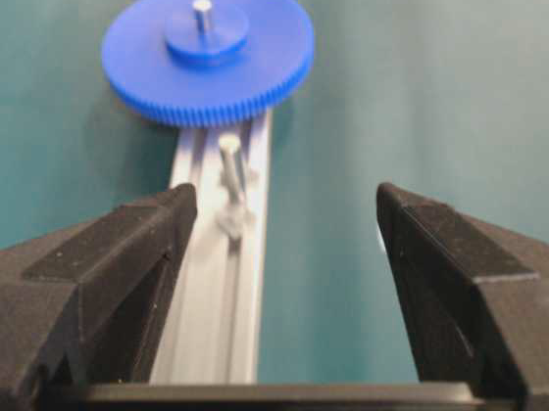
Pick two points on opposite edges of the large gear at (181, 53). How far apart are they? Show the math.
Real size ≈ 15.1 cm
Endpoints: (102, 53), (313, 53)
Size in the image = 313 − 102 = 211 px
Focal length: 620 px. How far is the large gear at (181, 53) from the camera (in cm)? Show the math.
Depth = focal length × real size ÷ size in the image = 620 × 15.1 ÷ 211 = 44.4 cm
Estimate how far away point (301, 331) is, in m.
0.361
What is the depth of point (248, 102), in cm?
41.4
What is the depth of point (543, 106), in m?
0.476
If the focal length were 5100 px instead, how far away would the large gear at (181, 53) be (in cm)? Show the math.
Depth = focal length × real size ÷ size in the image = 5100 × 15.1 ÷ 211 = 365.0 cm
